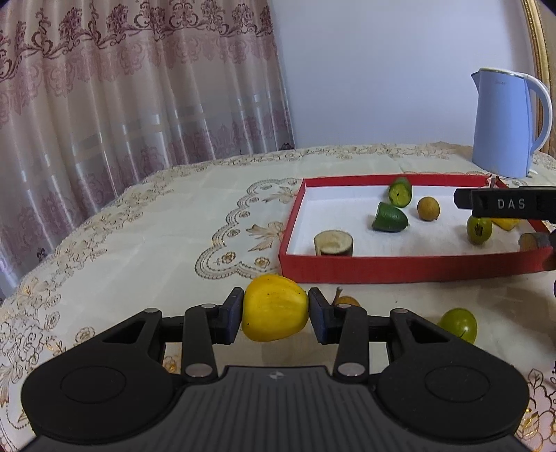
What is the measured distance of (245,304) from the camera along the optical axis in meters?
0.133

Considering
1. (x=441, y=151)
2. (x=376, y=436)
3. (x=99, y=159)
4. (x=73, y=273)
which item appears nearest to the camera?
(x=376, y=436)

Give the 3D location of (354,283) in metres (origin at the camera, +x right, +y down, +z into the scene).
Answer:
(0.072, 0.048, 0.227)

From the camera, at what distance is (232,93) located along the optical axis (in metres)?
1.066

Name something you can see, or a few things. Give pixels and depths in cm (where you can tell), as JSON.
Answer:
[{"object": "yellow fruit", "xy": [275, 313], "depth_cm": 12.9}, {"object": "red tray", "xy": [382, 268], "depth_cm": 20.8}, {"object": "green round fruit", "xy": [459, 325], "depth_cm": 13.3}, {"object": "pale cut cylinder", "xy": [334, 243], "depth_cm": 22.8}, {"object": "curtain", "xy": [122, 87], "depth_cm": 69.8}, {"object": "stem", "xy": [338, 293]}]

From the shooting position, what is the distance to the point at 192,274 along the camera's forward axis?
279 millimetres

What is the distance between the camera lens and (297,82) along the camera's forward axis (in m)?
1.201

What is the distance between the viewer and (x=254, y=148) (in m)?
1.274

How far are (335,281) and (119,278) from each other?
26.4 cm

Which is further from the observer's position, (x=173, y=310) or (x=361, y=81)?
(x=361, y=81)

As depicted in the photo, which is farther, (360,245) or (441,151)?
(441,151)

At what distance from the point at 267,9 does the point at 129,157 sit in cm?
104.3

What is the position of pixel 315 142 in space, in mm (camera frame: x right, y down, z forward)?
(211, -477, 1344)

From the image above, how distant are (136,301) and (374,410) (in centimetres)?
27.1

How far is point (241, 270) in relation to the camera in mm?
273

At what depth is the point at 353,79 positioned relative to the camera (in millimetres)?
1064

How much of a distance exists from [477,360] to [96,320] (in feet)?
1.030

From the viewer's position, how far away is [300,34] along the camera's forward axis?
40.99 inches
